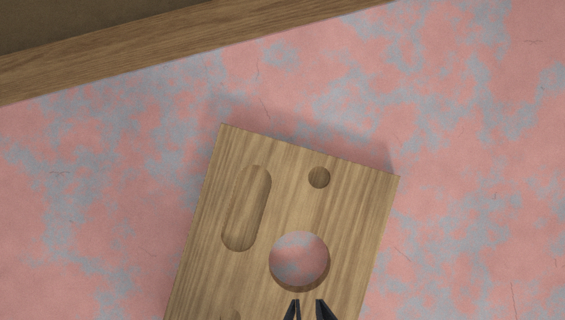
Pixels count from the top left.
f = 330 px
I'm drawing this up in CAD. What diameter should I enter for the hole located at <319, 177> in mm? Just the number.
17

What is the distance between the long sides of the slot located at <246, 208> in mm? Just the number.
27

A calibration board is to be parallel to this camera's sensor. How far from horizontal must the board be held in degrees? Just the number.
2

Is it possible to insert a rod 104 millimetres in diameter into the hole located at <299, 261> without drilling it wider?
No

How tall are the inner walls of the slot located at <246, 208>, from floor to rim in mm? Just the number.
5

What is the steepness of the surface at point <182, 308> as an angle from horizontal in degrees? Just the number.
0

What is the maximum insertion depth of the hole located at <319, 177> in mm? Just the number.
6

